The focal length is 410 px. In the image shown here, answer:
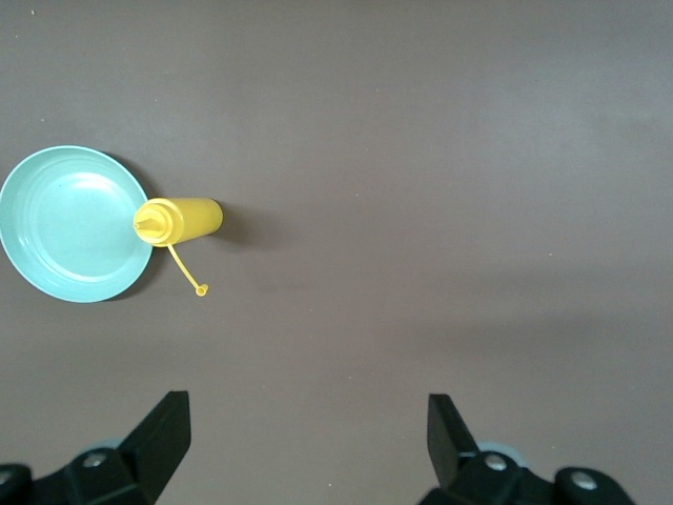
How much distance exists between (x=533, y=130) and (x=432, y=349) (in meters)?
0.312

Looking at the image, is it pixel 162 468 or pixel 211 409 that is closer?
pixel 162 468

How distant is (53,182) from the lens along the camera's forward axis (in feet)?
1.693

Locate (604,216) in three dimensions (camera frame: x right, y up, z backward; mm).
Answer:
(344, 49, -524)

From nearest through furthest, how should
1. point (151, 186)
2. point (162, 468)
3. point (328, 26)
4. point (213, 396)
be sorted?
point (162, 468) < point (328, 26) < point (151, 186) < point (213, 396)

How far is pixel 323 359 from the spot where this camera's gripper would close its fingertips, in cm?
40.3

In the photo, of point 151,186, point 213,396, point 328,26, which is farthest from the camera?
point 213,396

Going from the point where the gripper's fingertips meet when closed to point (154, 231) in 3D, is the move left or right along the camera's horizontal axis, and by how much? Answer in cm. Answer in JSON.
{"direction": "left", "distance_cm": 16.4}

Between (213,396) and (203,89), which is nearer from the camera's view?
(203,89)

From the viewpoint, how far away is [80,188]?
51.9 cm

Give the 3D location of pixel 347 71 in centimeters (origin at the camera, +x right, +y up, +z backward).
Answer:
(1.0, 22.6, -50.0)

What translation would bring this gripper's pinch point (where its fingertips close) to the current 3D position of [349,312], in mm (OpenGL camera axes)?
(25, -19, -384)

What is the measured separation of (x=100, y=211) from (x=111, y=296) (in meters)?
0.110

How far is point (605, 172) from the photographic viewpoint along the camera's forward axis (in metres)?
0.516

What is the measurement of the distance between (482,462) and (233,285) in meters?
0.473

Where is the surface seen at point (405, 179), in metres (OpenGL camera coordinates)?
(0.085, 0.096, -0.519)

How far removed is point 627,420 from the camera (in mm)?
567

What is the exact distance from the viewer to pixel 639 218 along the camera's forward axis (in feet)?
1.720

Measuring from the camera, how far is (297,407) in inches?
22.43

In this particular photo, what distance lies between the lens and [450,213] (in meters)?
0.526

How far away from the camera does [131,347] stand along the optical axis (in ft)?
1.835

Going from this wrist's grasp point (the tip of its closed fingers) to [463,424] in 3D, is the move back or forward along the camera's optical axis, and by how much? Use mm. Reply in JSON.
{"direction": "back", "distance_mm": 42}

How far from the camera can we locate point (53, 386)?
0.570m

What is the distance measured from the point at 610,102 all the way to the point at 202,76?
1.671ft

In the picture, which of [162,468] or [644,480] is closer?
[162,468]

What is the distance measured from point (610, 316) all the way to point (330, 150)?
17.11 inches

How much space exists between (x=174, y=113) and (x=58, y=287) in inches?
10.78
